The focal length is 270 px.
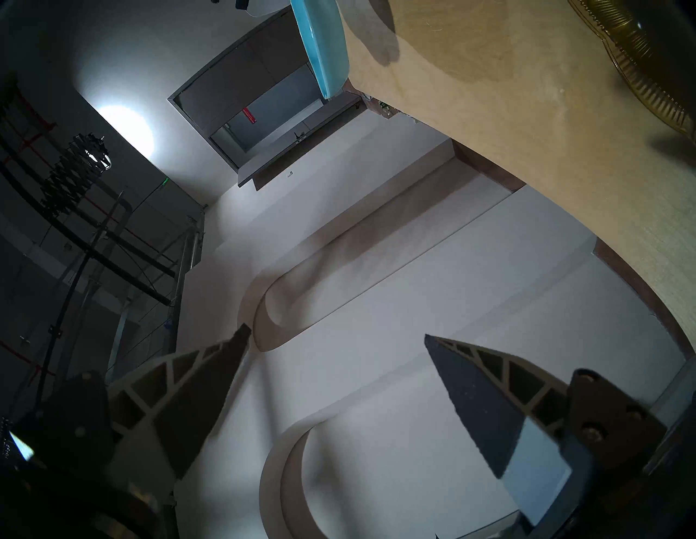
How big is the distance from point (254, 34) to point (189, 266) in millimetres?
3075

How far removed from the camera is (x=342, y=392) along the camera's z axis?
1325mm

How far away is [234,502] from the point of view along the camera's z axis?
48.80 inches

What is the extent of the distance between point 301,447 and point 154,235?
5.660 metres

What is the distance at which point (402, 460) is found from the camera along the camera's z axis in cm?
117.8

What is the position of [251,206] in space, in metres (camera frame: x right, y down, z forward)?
(-1.232, -0.829, 3.522)

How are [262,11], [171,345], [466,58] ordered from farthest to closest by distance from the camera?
[171,345] > [262,11] > [466,58]

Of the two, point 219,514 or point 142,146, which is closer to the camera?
point 219,514

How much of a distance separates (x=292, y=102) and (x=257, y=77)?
2.187 m

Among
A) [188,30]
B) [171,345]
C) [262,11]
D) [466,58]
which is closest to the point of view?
[466,58]

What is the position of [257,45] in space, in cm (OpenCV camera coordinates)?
(-108.3, -284.3, 296.5)

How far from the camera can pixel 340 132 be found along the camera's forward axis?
11.102 ft

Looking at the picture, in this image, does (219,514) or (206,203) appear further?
(206,203)

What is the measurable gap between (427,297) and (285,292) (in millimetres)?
1276

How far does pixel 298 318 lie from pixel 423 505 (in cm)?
140.7

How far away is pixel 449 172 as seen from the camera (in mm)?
2055

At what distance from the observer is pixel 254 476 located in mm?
1284

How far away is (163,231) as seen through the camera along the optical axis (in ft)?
17.386

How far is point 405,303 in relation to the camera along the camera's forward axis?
1423 mm

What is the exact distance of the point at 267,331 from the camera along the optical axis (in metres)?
2.110

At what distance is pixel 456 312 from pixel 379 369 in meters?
0.475

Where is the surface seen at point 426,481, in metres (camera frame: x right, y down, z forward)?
(0.394, 0.991, 1.078)

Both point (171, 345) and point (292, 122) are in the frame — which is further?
point (292, 122)
